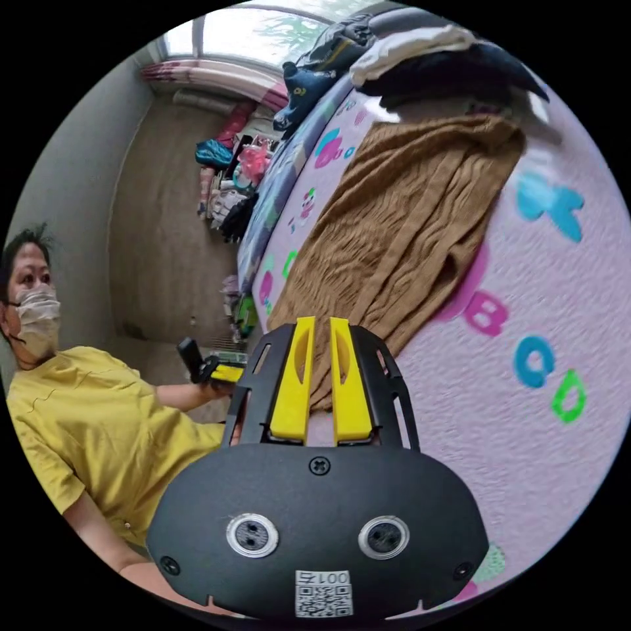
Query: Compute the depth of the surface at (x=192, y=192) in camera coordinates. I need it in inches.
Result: 81.6 inches.
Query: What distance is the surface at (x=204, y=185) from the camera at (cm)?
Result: 188.1 centimeters.
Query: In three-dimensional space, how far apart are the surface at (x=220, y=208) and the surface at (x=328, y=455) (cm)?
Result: 231.6 centimeters.
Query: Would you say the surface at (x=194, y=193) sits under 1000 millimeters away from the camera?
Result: No.
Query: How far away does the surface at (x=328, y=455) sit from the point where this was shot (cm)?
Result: 4.6 centimeters.
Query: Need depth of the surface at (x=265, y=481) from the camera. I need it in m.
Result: 0.039 meters.
